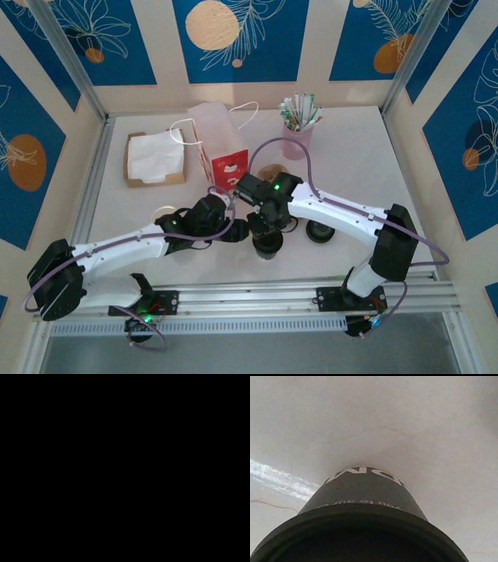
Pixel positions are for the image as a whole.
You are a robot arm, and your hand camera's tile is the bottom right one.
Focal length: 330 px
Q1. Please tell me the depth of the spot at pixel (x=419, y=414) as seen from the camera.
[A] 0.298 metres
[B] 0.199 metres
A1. [B] 0.199 metres

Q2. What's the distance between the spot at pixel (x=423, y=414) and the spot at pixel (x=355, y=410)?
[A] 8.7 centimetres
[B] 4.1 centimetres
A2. [B] 4.1 centimetres

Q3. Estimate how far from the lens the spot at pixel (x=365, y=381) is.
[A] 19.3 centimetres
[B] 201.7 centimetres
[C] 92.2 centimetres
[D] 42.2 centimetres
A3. [A] 19.3 centimetres

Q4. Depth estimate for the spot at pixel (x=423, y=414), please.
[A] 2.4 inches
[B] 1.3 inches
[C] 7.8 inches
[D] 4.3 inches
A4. [C] 7.8 inches

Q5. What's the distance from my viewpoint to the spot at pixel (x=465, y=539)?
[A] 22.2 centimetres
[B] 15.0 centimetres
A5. [A] 22.2 centimetres

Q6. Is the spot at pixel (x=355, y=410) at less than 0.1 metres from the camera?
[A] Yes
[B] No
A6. [B] No

